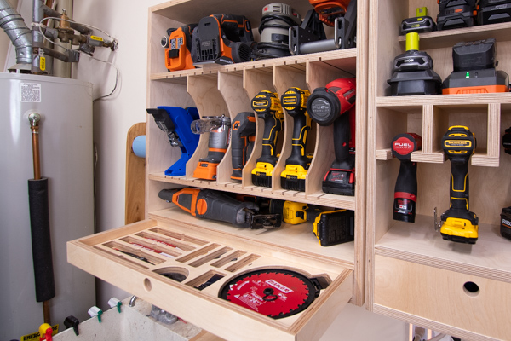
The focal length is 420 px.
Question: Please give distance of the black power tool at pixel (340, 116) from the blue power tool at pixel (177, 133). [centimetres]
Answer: Close to 47.6 cm.

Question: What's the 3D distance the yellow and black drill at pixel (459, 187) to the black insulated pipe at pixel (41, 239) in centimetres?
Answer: Roughly 122.8 cm in a straight line.

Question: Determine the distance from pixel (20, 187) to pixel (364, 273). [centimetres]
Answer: Roughly 110.6 cm in a straight line.

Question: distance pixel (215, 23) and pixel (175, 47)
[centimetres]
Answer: About 14.2 cm.

